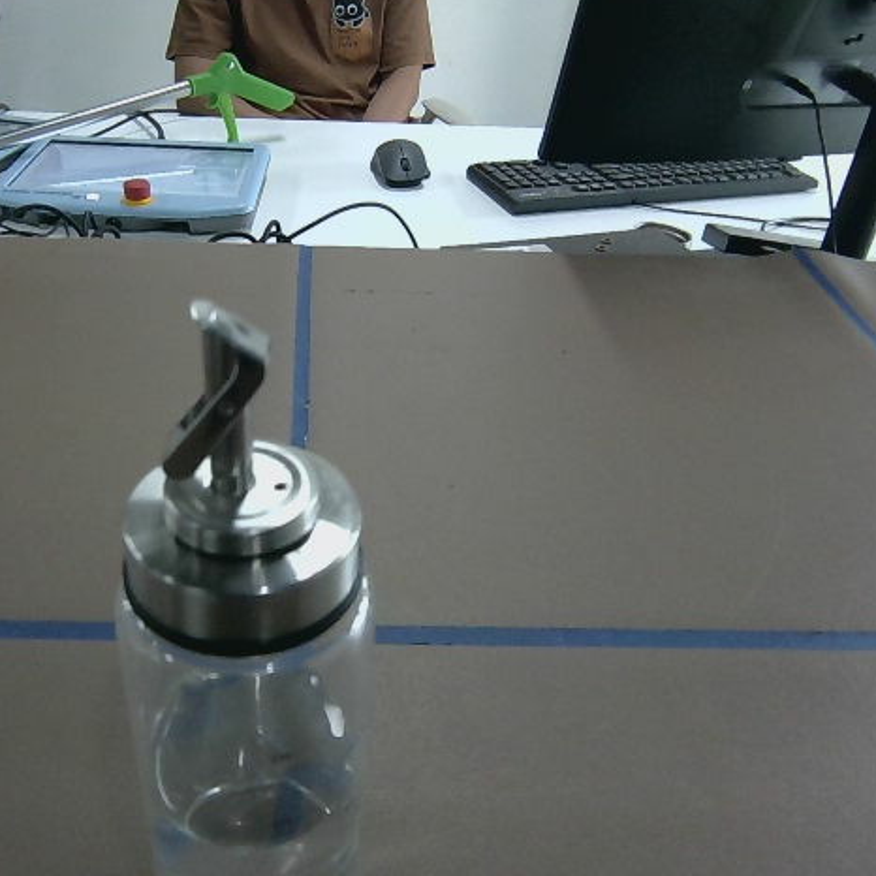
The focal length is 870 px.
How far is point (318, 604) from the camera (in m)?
0.183
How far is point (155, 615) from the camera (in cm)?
18.3
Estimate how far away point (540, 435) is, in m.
0.498
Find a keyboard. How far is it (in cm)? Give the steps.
Pixel: (638, 181)
Edges: (478, 187), (814, 184)
Size in pixels = √((814 − 478)² + (187 − 184)²) = 336 px
True size ≈ 45.6 cm
Depth = focal length × true size / size in pixels = 870 × 45.6 / 336 = 118.1 cm
